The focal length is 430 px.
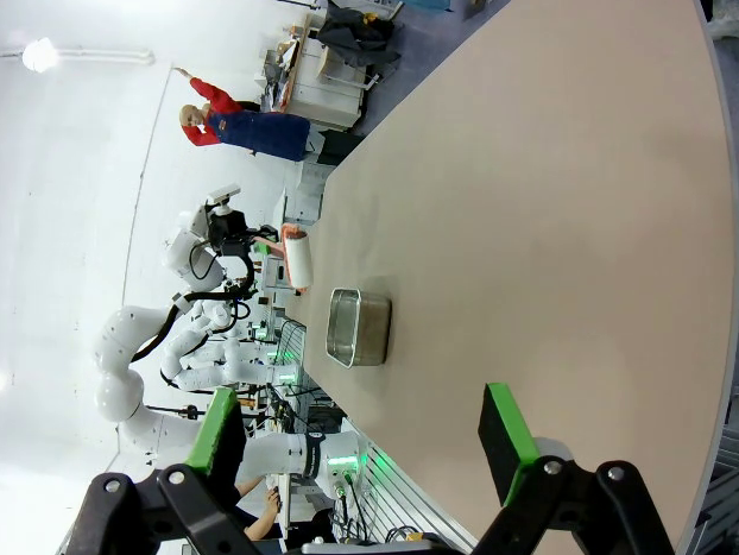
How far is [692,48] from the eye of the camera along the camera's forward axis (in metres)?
0.21

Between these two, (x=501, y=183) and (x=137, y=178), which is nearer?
(x=501, y=183)

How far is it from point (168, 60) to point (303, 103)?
204.7 cm

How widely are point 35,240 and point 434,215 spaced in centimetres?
537.3

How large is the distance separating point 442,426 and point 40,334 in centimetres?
549.0

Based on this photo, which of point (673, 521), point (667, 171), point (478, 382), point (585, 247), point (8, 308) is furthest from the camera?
point (8, 308)

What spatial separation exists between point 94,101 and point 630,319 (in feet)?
18.76

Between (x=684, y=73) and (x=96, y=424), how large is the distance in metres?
5.89

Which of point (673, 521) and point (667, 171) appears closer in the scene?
point (673, 521)

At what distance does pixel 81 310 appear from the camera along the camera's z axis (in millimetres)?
4346

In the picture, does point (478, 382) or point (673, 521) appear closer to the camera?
point (673, 521)

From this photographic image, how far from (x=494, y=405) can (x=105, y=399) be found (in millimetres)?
1016

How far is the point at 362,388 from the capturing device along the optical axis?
748 mm

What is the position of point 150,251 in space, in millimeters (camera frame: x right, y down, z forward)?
(-2616, -316, 4703)

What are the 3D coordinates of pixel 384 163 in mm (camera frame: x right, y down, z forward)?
(28, -216, 800)

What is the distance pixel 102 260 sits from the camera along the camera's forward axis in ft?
14.56

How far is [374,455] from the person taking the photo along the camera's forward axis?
1009 mm

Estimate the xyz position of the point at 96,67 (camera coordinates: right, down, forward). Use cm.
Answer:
(-338.2, -261.8, 415.3)

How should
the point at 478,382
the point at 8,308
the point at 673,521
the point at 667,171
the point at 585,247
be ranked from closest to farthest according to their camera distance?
the point at 673,521 < the point at 667,171 < the point at 585,247 < the point at 478,382 < the point at 8,308

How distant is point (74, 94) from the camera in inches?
160.44

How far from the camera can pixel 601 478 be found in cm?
8.4

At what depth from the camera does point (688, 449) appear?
193 mm

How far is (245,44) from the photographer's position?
14.574 ft
